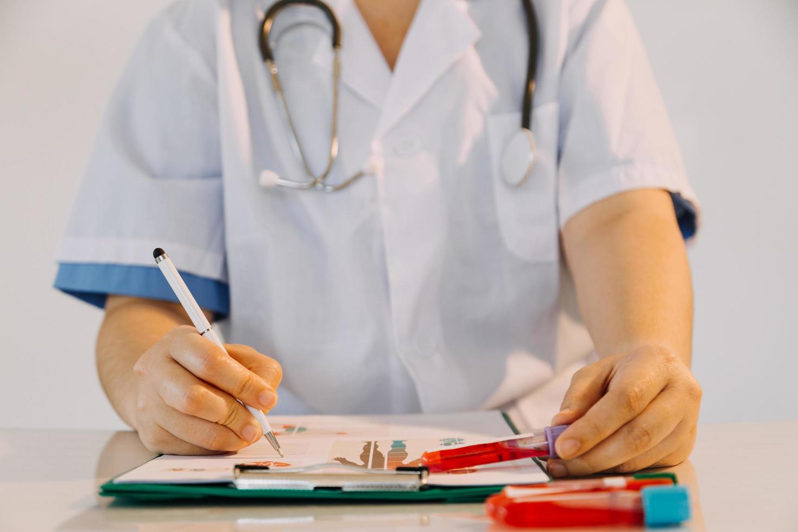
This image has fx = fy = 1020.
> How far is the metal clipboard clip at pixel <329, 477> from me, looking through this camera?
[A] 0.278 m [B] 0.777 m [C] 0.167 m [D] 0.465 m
D
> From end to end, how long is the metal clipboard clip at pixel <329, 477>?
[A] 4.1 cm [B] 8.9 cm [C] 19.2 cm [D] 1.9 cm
B
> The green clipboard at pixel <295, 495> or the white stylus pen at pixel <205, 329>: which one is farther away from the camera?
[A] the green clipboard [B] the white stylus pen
B
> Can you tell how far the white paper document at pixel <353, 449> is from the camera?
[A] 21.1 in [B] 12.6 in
A
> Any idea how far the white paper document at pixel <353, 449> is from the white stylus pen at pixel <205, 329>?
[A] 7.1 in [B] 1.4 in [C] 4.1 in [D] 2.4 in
C
